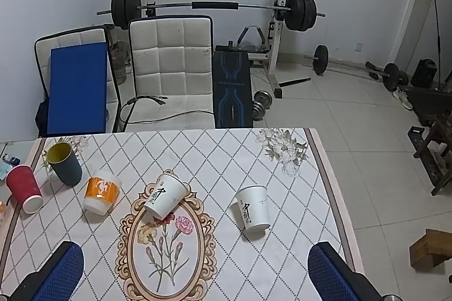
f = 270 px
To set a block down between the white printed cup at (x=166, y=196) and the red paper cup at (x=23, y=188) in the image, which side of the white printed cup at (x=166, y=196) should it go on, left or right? Left
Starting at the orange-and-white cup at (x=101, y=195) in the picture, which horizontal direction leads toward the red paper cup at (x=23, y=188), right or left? Left
